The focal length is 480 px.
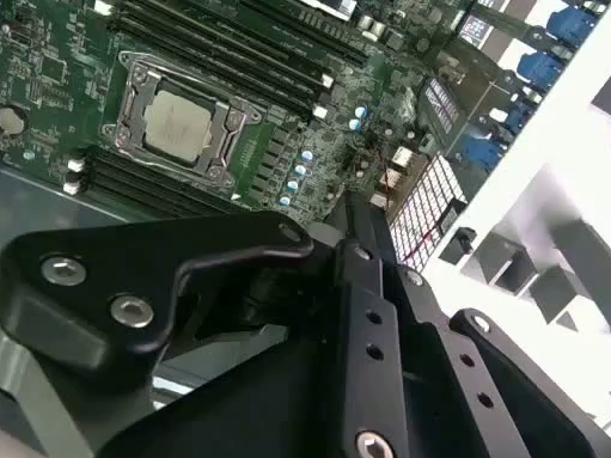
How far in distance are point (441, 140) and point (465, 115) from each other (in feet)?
0.069

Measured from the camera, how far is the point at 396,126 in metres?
0.337

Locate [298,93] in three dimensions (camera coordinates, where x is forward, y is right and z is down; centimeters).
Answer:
(32.9, -0.5, -9.3)

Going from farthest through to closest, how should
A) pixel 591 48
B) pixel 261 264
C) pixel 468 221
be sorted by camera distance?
pixel 468 221
pixel 591 48
pixel 261 264

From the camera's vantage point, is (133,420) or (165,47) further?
(165,47)

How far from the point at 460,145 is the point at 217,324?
0.166m

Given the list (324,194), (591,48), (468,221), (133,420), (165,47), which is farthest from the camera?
(324,194)

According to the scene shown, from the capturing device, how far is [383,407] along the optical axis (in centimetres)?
7.2

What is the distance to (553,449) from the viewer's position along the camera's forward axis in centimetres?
9.2

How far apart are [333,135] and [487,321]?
24.2cm

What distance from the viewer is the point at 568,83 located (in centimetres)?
17.0

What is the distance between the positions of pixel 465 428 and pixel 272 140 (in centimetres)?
29.2

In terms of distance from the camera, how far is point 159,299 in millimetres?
79

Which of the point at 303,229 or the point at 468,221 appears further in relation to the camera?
the point at 468,221

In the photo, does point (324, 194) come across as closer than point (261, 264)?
No

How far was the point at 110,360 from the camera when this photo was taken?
0.068 m

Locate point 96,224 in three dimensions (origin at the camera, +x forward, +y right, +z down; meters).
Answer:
(0.368, -0.160, -0.003)

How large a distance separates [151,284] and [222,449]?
3.1cm

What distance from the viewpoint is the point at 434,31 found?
30.5cm

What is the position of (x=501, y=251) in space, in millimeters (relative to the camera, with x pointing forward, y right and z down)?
(375, 158, 18)

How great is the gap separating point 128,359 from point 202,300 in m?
0.031

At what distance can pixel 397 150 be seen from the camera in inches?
12.99

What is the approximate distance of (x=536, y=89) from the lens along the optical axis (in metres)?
0.207
